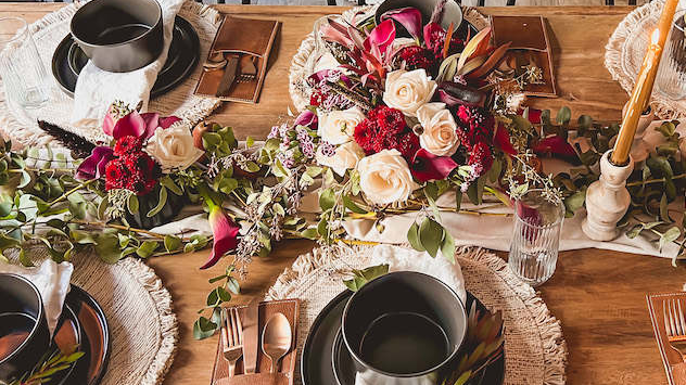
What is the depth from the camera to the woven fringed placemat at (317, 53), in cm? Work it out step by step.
Opposite edges: (291, 104), (489, 18)
Physical size parallel to the image plane ≈ 37.3 cm
Size in the image = √((489 - 291)² + (104 - 18)²) = 216 px
Focal length ≈ 800 px
Depth = focal length · physical size / size in the image = 800 · 37.3 / 216 = 138.1 cm
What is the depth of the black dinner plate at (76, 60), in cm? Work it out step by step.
Opposite edges: (52, 73), (200, 50)
Physical size parallel to the image plane ≈ 25.6 cm
Size in the image = √((200 - 52)² + (73 - 50)²) = 150 px
Depth = focal length · physical size / size in the image = 800 · 25.6 / 150 = 136.5 cm
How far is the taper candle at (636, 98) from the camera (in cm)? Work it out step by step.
Opposite edges: (660, 33), (616, 166)
Physical size parallel to the image plane ≈ 16.4 cm
Size in the image = √((660 - 616)² + (166 - 33)²) = 140 px
Depth = focal length · physical size / size in the image = 800 · 16.4 / 140 = 93.7 cm
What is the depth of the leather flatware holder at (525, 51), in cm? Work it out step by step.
Opposite edges: (518, 16), (530, 95)
Physical size parallel to the image plane ≈ 14.3 cm
Size in the image = √((530 - 518)² + (95 - 16)²) = 80 px
Depth = focal length · physical size / size in the image = 800 · 14.3 / 80 = 143.0 cm
